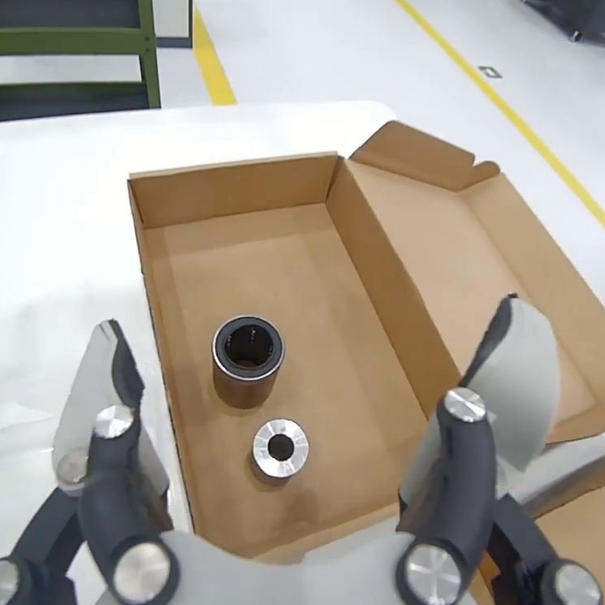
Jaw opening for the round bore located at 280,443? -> 3.8 centimeters.
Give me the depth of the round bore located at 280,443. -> 26.7 centimeters.
